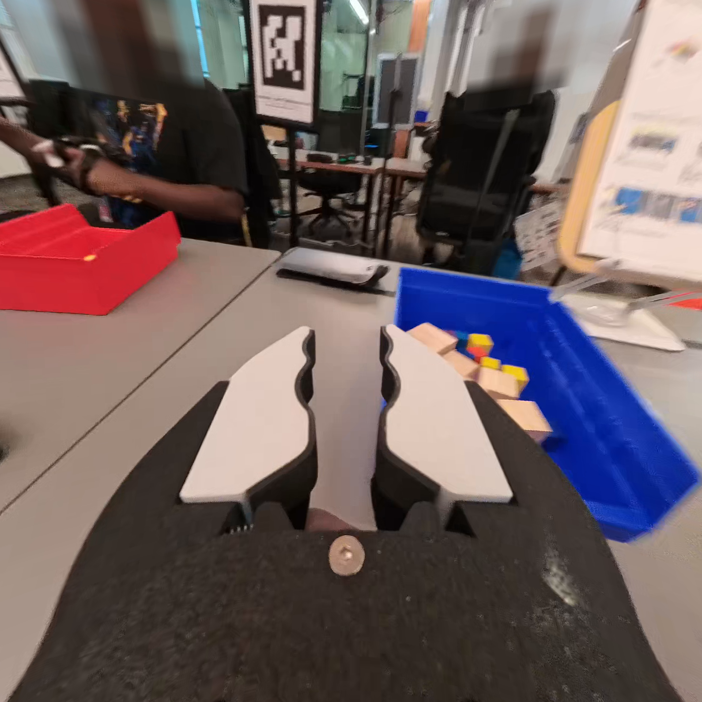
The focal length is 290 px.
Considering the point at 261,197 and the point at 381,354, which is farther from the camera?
the point at 261,197

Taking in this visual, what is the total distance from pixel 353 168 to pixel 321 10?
4.803ft

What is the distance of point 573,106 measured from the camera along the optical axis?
4296mm

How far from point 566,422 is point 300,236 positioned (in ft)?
9.326

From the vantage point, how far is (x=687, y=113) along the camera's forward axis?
1.304 ft

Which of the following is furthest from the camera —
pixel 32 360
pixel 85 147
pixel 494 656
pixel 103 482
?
pixel 85 147

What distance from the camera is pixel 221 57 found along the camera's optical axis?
472.0 centimetres

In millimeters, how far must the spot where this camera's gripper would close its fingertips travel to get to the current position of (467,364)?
258

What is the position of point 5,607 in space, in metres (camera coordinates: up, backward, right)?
(-0.166, -0.190, -0.223)

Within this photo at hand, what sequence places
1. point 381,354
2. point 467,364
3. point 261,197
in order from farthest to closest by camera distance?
1. point 261,197
2. point 467,364
3. point 381,354

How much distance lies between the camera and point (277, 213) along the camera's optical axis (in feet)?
10.755

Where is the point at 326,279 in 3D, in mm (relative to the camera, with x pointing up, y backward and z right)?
(144, -592, -50)

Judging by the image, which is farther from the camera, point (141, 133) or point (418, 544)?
point (141, 133)

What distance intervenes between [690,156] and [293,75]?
856mm

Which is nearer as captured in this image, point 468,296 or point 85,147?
point 468,296

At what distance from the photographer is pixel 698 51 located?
390 millimetres

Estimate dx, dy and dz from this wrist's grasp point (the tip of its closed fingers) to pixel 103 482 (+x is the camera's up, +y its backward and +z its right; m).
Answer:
(-0.124, -0.114, -0.215)

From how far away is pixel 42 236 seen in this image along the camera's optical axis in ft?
1.858

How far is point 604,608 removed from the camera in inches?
1.83

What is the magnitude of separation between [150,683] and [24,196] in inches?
196.54

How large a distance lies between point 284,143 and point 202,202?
7.159 ft

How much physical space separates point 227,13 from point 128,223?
20.887 feet

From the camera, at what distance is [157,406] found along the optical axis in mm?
324

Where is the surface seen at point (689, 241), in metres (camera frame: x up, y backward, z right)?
(0.154, -0.413, 0.474)

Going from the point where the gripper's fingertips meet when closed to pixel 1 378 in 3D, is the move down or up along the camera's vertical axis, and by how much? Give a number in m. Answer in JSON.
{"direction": "down", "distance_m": 0.044}

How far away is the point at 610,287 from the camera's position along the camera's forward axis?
2.444 metres

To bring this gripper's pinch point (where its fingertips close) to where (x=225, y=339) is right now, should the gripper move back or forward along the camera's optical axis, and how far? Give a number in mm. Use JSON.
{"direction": "forward", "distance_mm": 280}
